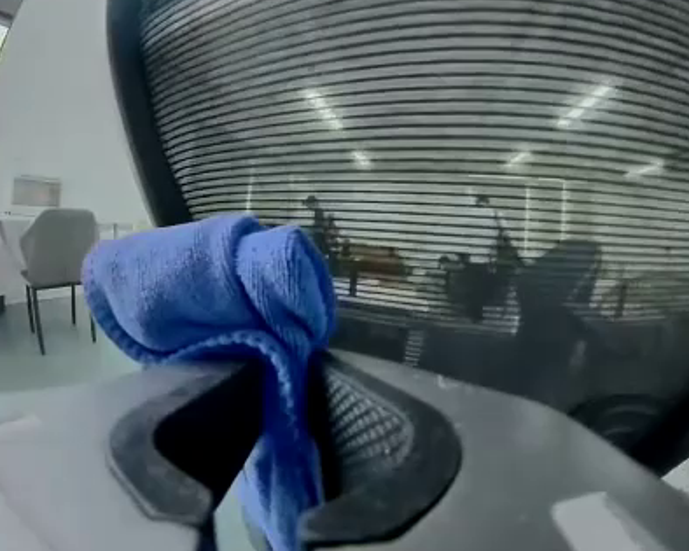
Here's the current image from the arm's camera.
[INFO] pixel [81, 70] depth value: 118.6 cm
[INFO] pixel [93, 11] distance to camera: 98.2 cm
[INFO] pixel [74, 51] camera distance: 105.0 cm
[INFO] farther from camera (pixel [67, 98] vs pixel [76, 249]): pixel [67, 98]
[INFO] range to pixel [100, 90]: 142.1 cm
